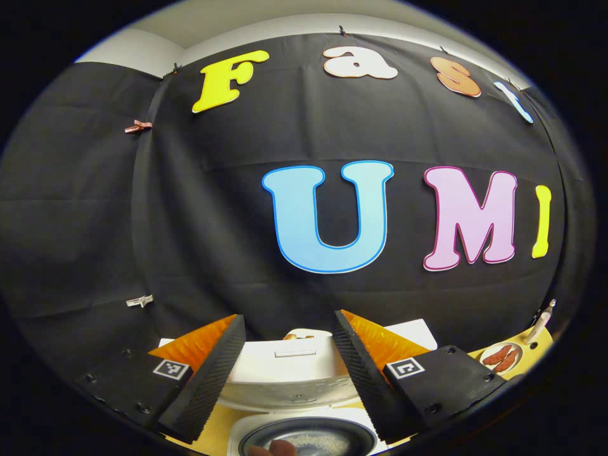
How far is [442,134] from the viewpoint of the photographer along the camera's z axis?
0.389m

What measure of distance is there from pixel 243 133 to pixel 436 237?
60.0 cm

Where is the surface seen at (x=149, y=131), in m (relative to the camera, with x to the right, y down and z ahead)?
(-0.569, -0.423, 0.509)

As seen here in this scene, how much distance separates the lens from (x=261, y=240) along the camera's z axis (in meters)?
0.512

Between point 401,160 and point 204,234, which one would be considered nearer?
point 401,160

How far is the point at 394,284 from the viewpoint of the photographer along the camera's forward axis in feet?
1.500

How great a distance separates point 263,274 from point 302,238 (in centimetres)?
15.2

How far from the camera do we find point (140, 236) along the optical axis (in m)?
0.519

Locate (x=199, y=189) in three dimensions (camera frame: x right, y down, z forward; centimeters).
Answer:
(-30.5, -13.2, 52.6)

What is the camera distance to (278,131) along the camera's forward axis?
0.478 meters

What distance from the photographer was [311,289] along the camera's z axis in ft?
1.625

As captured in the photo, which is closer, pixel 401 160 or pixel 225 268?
pixel 401 160

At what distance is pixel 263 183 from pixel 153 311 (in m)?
0.648

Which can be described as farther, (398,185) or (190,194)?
(190,194)

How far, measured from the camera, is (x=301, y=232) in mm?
493

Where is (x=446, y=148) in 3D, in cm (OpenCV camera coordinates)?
(38.0, -23.4, 39.2)

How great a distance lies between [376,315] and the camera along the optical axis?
1.532ft

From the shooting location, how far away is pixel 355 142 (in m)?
0.447

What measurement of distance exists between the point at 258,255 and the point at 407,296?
416mm

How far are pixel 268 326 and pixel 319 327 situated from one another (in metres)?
0.147

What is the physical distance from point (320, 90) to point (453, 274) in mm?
672
